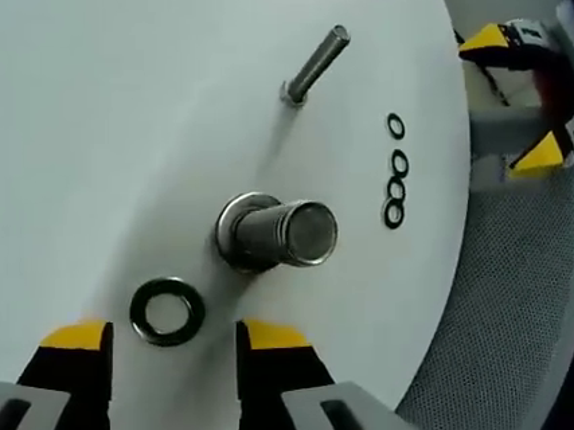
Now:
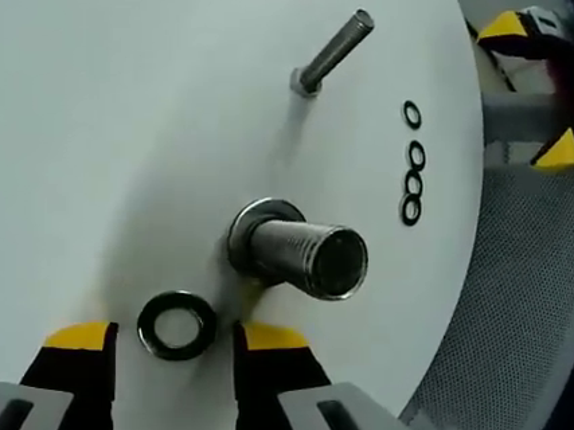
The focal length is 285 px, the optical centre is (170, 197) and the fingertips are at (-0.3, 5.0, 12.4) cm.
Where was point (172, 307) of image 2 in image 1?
[162, 293]
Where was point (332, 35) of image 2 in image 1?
[314, 50]
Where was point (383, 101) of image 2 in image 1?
[367, 112]
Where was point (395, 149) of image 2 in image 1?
[378, 157]
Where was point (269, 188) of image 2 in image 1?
[255, 186]
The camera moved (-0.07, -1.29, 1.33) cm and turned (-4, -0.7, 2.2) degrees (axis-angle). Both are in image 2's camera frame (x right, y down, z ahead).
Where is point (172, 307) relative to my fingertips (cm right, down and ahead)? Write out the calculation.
In image 1: (162, 293)
Lens distortion: small
With the camera's turn undone = (162, 293) rotated by (4, 0.7, -2.2) degrees = (169, 271)
Shift in y = 271 - 307 = -36 px
Pixels from centre = 271 - 197 = 74 px
Depth = (focal length · move down - pixels from centre · move ahead) / shift = (285 · (-1.29) - 74 · 1.33) / (-36) = (-367.65 - 98.42) / (-36) = -466.07 / (-36) = 12.9 cm
Right of the camera ≈ 0.1 cm
Down from the camera ≈ 5.2 cm
Offset = (right, down, depth) - fingertips = (0.1, 5.2, 12.9) - (-0.3, 5.0, 12.4) = (0.4, 0.2, 0.5) cm
Between the fingers? yes
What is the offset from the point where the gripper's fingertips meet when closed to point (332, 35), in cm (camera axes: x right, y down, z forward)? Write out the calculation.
In image 1: (314, 50)
Lens distortion: too large to triangulate
Depth by eye ≈ 13.6 cm
Right of the camera ≈ 10.2 cm
Down from the camera ≈ -10.2 cm
Offset = (right, down, depth) - fingertips = (10.2, -10.2, 13.6) - (-0.3, 5.0, 12.4) = (10.5, -15.2, 1.2) cm
Between the fingers? no
